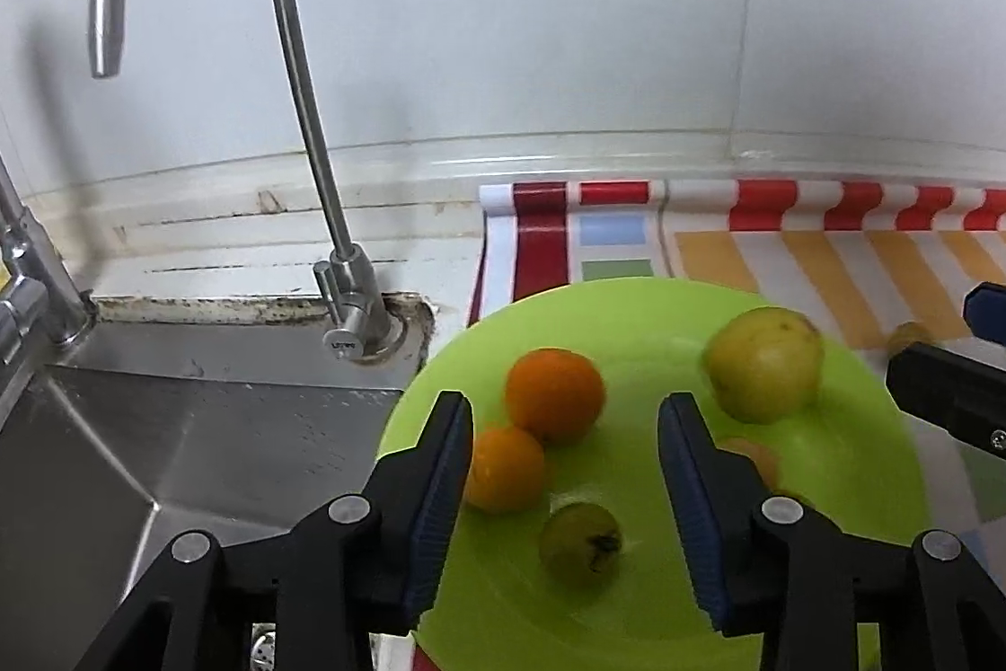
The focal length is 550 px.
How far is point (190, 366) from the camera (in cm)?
28.2
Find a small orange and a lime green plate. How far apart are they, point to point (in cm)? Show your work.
Small orange: at (553, 387), depth ~ 20.4 cm
Lime green plate: at (623, 667), depth ~ 14.2 cm
Offset across the image ~ 8.6 cm
Depth offset = 20.4 - 14.2 = 6.2 cm
Total distance = sqrt(offset across the image**2 + depth offset**2) = sqrt(8.6**2 + 6.2**2) = 10.6 cm
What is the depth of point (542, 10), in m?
0.281
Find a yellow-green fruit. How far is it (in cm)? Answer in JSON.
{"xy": [763, 363], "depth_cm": 20.2}
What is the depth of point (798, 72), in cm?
30.4
